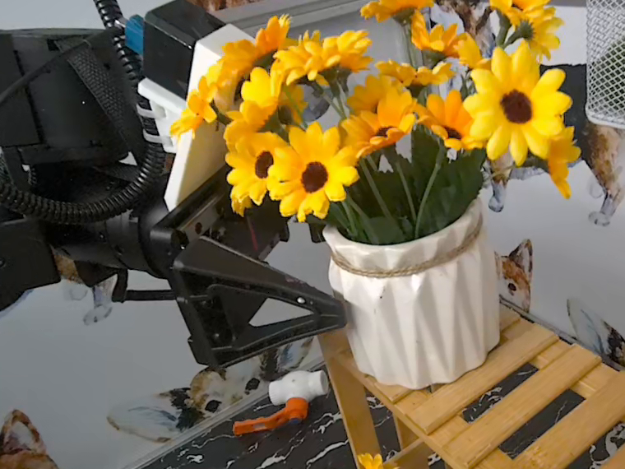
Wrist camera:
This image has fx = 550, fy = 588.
Estimate depth: the surface at 375,258. [cm]
Answer: 26.4 centimetres.
What distance separates the surface at 60,416 from the camera? [cm]
Answer: 74.7 centimetres.
Is the surface at 129,239 set back farther from the camera than the surface at 306,444? Write 1 for yes and 0 for no.
Answer: 0
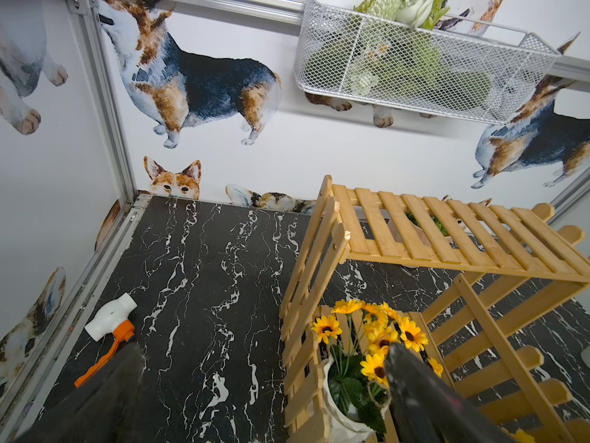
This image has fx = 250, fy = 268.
Estimate depth: the surface at 33,163. [cm]
Answer: 32.1 centimetres.
What distance separates the surface at 509,178 from the camera? [cm]
Answer: 74.6 centimetres.
Is the surface at 266,153 set back farther from the camera than the surface at 347,59? Write 1 for yes and 0 for no.
Answer: 1
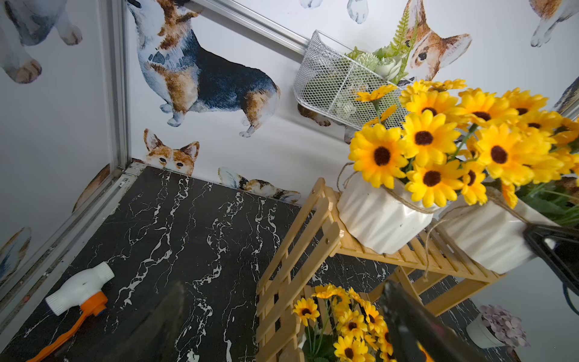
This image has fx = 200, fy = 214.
Estimate depth: the surface at 346,122. [cm]
Answer: 44.4 centimetres.
What distance separates the surface at 200,196 from the camera? [cm]
Answer: 56.3 centimetres.
Is the surface at 228,269 set back farther from the camera than the surface at 226,315? Write 1 for yes and 0 for no.
Answer: 1
